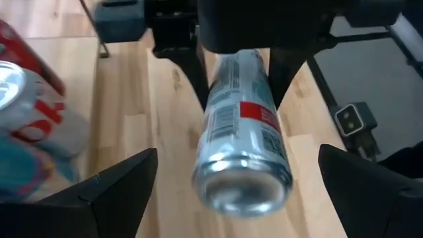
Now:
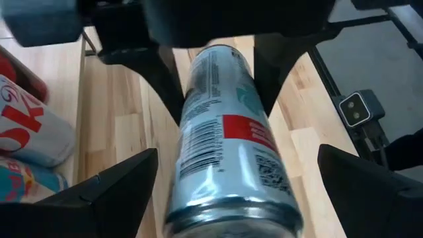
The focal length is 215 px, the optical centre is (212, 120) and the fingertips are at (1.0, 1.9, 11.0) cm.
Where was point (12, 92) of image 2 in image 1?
[43, 88]
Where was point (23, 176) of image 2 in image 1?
[43, 164]
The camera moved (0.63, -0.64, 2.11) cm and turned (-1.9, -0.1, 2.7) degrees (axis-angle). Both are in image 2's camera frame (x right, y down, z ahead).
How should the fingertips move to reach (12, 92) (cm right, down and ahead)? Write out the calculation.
Match in image 1: (43, 88)
Lens distortion: small
Corrected for the turn = (43, 88) rotated by (1.9, 0.1, -2.7) degrees = (41, 89)
Shift in x = 41 - 12 = 29 px
Pixels from centre = 41 - 212 = -171 px
Depth = (focal length * move right - pixels from centre * move ahead) / shift = (215 * 0.63 - (-171) * 2.11) / 29 = (135.45 - (-360.81)) / 29 = 496.26 / 29 = 17.1 cm
Right of the camera ~ -16.2 cm
Down from the camera ~ -2.2 cm
From the fingertips = (right, down, depth) - fingertips = (-16.2, -2.2, 17.1) - (1.0, 1.9, 11.0) = (-17.2, -4.1, 6.1) cm
Would closing now pinch that exact spot? no
